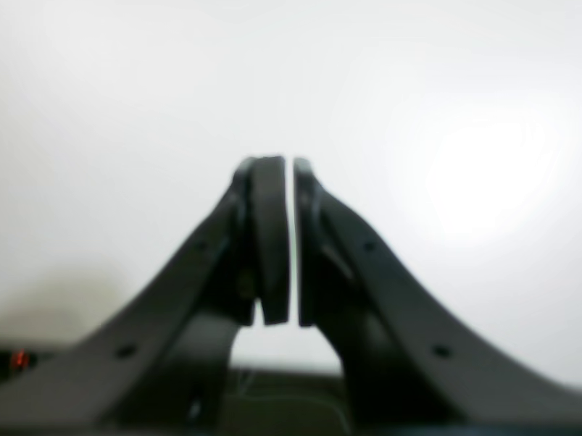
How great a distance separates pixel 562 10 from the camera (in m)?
0.23

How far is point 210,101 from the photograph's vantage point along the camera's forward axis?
18.7 centimetres

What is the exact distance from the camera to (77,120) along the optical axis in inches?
6.99

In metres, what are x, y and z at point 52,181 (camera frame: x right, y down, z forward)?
(-0.105, -0.016, 0.173)

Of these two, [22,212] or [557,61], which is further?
[557,61]

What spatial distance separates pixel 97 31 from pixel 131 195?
7.9cm

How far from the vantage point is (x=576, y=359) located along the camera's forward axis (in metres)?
0.20

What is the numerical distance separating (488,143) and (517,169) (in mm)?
21

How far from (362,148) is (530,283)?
0.356ft

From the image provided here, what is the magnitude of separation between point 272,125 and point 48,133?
0.329 ft

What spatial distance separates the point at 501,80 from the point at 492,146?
3.8 centimetres

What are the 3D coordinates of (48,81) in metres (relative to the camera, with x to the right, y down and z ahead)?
(-0.110, -0.062, 0.177)

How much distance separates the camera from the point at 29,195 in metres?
0.17

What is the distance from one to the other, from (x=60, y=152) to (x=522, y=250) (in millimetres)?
226

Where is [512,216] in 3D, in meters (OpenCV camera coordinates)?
(0.113, -0.001, 0.203)

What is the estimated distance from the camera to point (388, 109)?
19.9 cm

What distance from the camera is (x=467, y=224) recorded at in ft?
0.65

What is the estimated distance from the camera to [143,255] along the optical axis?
174 millimetres

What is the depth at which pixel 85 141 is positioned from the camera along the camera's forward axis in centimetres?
17.7

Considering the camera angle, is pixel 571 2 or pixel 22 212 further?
pixel 571 2
